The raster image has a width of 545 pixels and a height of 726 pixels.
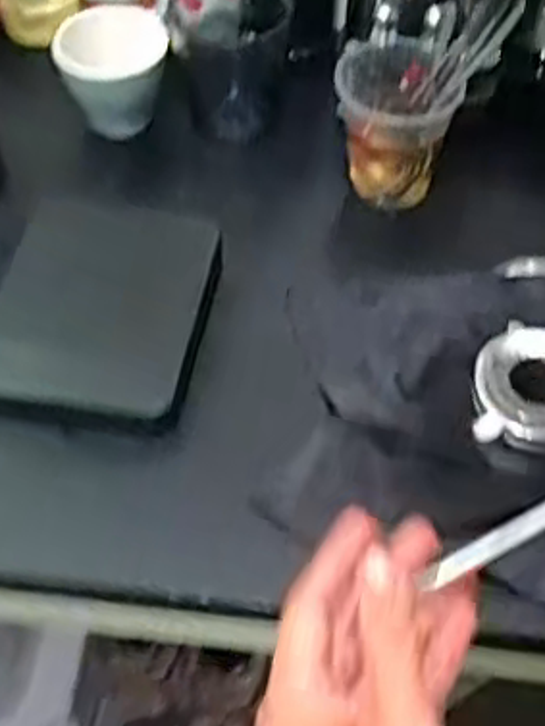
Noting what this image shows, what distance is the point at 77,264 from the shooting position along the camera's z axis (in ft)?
2.16

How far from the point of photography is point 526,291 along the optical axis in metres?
0.72

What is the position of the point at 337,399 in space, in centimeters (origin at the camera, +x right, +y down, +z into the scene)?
(4.1, 2.2, 66.7)

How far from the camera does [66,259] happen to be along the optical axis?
0.66 meters

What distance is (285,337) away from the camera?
0.68 m

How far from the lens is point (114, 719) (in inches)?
59.72

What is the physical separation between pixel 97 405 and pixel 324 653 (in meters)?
0.28

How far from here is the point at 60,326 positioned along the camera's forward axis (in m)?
0.66

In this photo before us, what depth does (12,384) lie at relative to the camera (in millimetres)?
664

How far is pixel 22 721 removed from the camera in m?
1.28

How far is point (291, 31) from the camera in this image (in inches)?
31.65

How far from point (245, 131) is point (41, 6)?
192 mm

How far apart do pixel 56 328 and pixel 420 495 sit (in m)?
0.24

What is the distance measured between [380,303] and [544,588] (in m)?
0.22

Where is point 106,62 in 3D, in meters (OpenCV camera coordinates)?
(-0.115, -0.210, 0.753)

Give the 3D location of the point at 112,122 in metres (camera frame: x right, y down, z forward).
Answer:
(-0.119, -0.181, 0.809)
